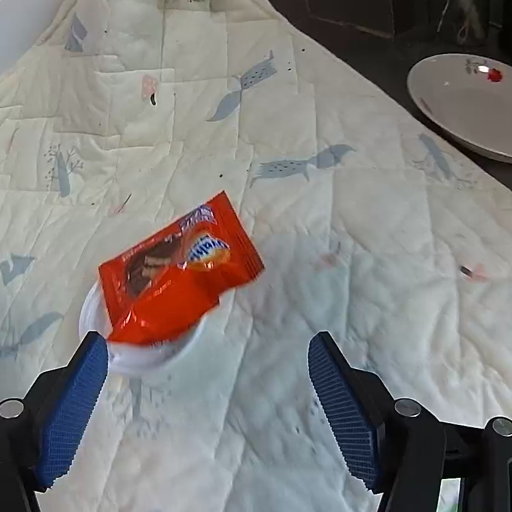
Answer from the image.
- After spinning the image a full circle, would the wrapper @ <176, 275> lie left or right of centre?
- left
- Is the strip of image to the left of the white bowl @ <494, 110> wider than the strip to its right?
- yes
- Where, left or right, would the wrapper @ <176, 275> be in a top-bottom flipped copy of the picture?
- left
